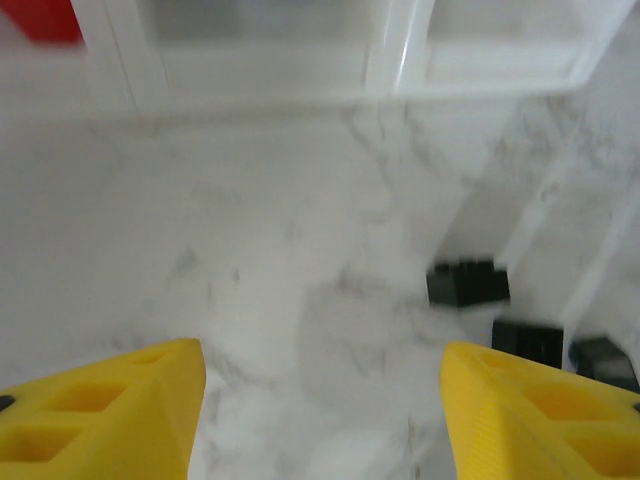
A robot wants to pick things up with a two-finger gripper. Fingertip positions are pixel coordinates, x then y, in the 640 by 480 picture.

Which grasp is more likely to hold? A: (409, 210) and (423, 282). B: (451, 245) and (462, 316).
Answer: B

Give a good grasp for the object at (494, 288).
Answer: [[454, 240], [459, 322]]

